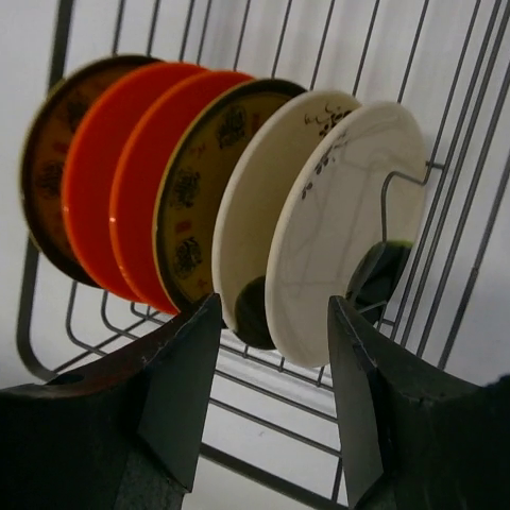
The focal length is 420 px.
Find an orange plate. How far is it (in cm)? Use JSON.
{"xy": [105, 128], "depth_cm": 20.2}
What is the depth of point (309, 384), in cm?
33.1
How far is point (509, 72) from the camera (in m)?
0.266
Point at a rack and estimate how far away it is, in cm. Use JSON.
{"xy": [493, 29], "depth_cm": 26.6}
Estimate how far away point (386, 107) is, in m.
0.218
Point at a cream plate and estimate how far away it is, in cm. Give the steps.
Pixel: (244, 307)
Opposite edges: (229, 326), (312, 91)
Size in the image = √((312 − 229)² + (326 − 91)²) = 249 px
Actual size ≈ 12.9 cm
Depth = focal length × actual size / size in the image = 420 × 12.9 / 249 = 21.8 cm
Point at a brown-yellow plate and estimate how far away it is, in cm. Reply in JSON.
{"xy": [63, 111], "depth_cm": 21.7}
